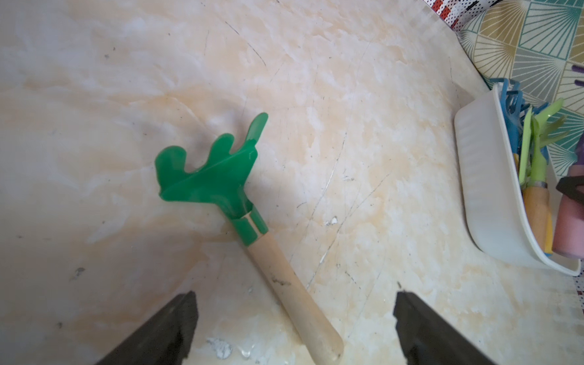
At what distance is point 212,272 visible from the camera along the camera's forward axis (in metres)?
0.143

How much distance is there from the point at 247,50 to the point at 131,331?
0.675 ft

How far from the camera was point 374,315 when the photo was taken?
19.4 centimetres

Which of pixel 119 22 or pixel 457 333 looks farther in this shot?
pixel 119 22

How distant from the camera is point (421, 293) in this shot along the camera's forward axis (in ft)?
0.751

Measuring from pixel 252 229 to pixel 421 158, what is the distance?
0.252 m

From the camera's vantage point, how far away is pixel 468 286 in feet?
0.887

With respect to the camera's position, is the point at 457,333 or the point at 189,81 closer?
the point at 457,333

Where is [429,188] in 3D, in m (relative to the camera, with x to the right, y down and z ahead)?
(0.176, 0.007, 0.283)

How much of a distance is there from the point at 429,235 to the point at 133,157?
0.961ft

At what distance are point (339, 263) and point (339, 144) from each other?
10.7 cm

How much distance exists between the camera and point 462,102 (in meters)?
0.406

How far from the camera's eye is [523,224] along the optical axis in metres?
0.240

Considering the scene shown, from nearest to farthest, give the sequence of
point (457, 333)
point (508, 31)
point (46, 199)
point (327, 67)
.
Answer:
1. point (457, 333)
2. point (46, 199)
3. point (327, 67)
4. point (508, 31)

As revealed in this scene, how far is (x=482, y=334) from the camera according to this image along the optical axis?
0.261m

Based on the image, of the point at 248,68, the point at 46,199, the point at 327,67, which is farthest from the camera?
the point at 327,67

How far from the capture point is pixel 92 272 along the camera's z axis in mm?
117

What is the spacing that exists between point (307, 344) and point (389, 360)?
9.9 cm

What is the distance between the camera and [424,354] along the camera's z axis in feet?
0.257

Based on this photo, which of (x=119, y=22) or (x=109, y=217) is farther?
(x=119, y=22)

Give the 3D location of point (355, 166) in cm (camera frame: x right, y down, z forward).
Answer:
(6.5, -1.5, 22.8)

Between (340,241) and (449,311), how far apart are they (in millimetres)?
160

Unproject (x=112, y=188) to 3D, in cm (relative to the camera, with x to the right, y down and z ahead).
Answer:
(-10.3, 0.3, 12.9)
